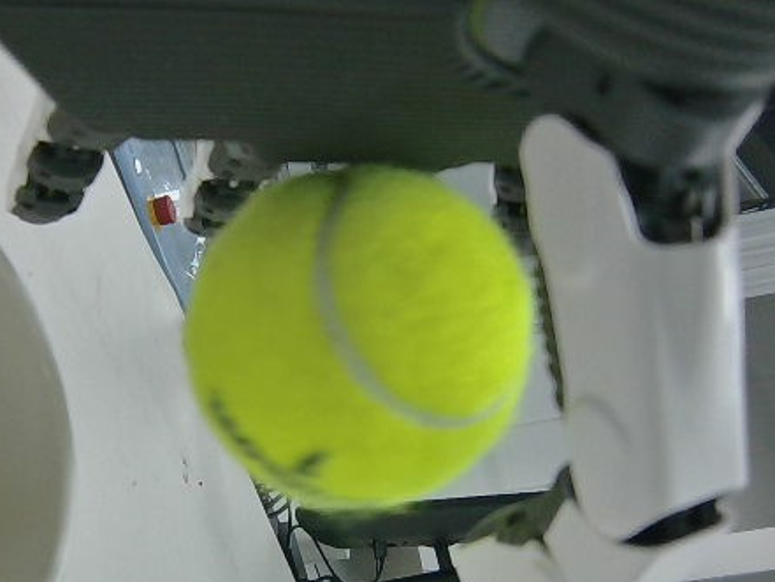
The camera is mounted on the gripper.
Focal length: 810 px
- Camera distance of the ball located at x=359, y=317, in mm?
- About 100 millimetres.
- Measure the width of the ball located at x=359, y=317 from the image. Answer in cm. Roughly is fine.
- I'd put it at 5 centimetres.
